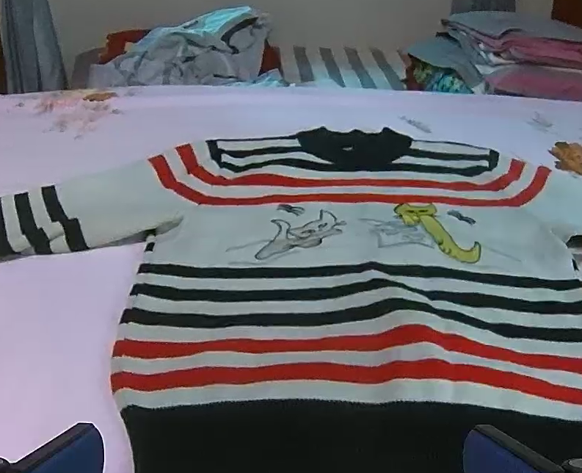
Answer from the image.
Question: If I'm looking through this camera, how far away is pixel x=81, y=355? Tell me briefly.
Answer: Seen from the camera, pixel x=81, y=355 lies at a depth of 427 millimetres.

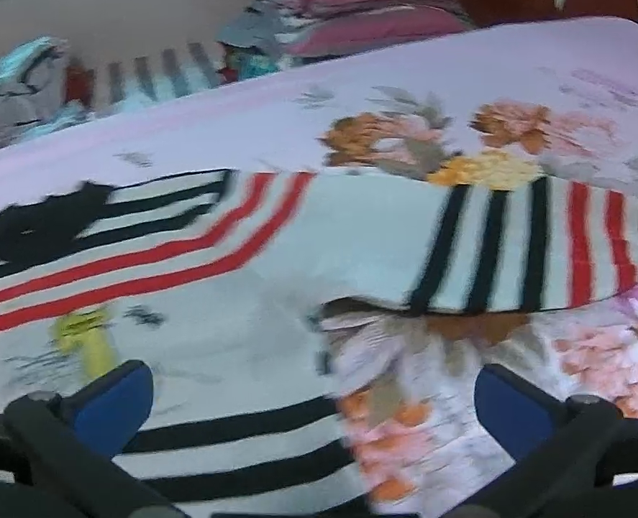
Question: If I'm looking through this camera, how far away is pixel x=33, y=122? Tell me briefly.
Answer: Seen from the camera, pixel x=33, y=122 lies at a depth of 1347 millimetres.

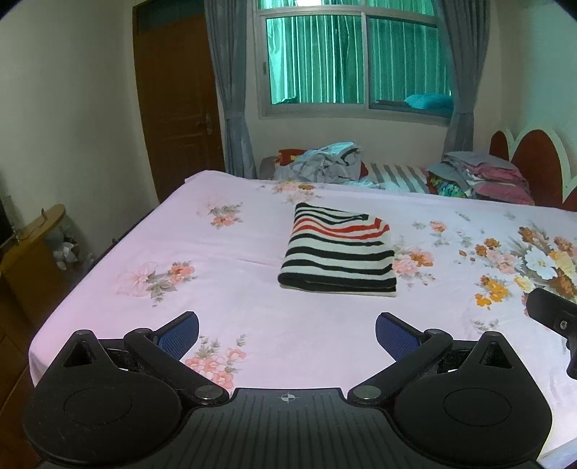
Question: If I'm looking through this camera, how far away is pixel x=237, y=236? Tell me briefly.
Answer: Seen from the camera, pixel x=237, y=236 lies at a depth of 655 millimetres.

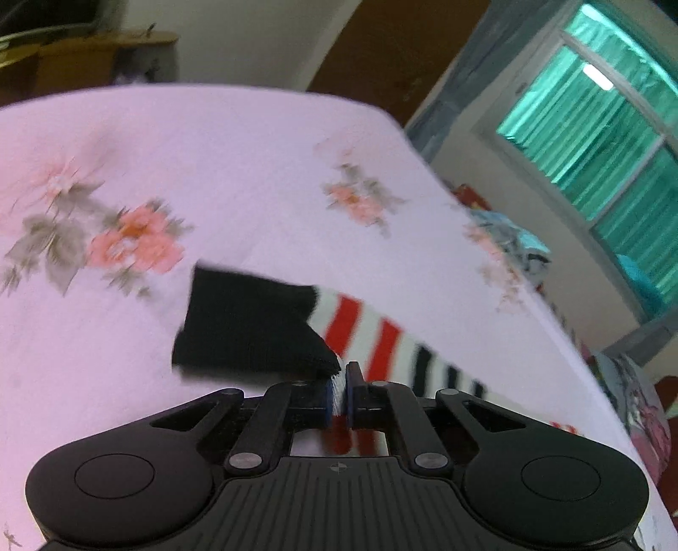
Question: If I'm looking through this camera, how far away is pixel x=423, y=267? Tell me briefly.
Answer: Seen from the camera, pixel x=423, y=267 lies at a depth of 285 millimetres.

